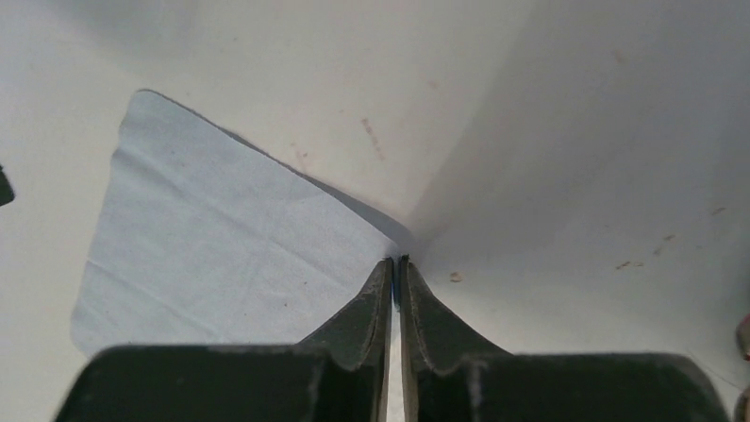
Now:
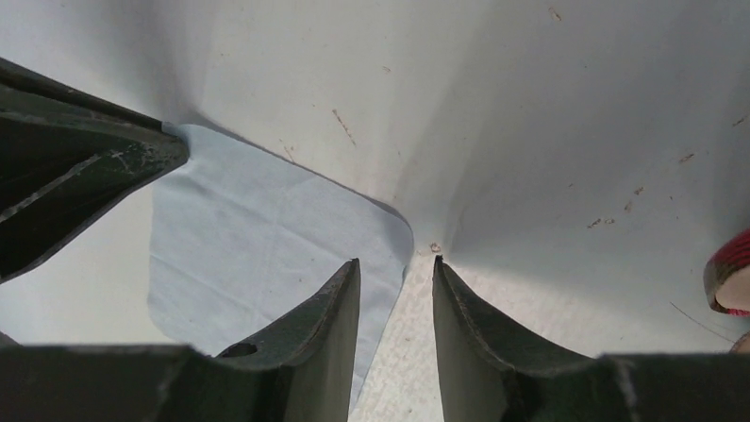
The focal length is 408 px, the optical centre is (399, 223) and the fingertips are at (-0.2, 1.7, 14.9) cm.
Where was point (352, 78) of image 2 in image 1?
[392, 88]
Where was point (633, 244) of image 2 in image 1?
[657, 288]
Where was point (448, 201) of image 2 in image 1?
[477, 230]
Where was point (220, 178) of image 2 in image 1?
[204, 180]
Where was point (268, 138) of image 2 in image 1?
[277, 141]
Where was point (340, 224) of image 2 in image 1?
[346, 247]
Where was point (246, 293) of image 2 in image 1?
[213, 314]
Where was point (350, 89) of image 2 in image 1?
[387, 99]
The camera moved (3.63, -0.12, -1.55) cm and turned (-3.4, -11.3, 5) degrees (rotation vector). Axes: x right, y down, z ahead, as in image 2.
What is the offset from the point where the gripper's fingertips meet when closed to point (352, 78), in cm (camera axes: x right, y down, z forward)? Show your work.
In image 1: (392, 88)
Lens distortion: small
Without the rotation = (392, 88) rotated by (3.4, 11.3, -5) degrees = (461, 56)
Disparity in x = 461 - 352 = 109 px
Pixels from centre = 461 - 399 = 62 px
Depth = (focal length · move right - pixels from centre · move ahead) / disparity = (408 · 3.63 - 62 · (-1.55)) / 109 = (1481.04 - (-96.1)) / 109 = 1577.14 / 109 = 14.5 cm
Right of the camera = (x - centre x) · depth / focal length = (352 - 399) · 14.5 / 408 = -1.7 cm
Down from the camera = (y - centre y) · depth / focal length = (78 - 223) · 14.5 / 408 = -5.2 cm
From the fingertips = (right, down, depth) - fingertips = (-1.7, -5.2, 14.5) - (-0.2, 1.7, 14.9) = (-1.5, -6.9, -0.4) cm
If I closed now, would that point be between the fingertips? no
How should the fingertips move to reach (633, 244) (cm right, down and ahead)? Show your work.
In image 1: (657, 288)
Lens distortion: small
Without the rotation = (657, 288) rotated by (3.4, 11.3, -5) degrees = (790, 242)
Disparity in x = 790 - 633 = 157 px
Pixels from centre = 790 - 399 = 391 px
Depth = (focal length · move right - pixels from centre · move ahead) / disparity = (408 · 3.63 - 391 · (-1.55)) / 157 = (1481.04 - (-606.05)) / 157 = 2087.09 / 157 = 13.3 cm
Right of the camera = (x - centre x) · depth / focal length = (633 - 399) · 13.3 / 408 = 7.6 cm
Down from the camera = (y - centre y) · depth / focal length = (244 - 223) · 13.3 / 408 = 0.7 cm
From the fingertips = (right, down, depth) - fingertips = (7.6, 0.7, 13.3) - (-0.2, 1.7, 14.9) = (7.8, -1.0, -1.6) cm
If I closed now, would that point be between the fingertips? no
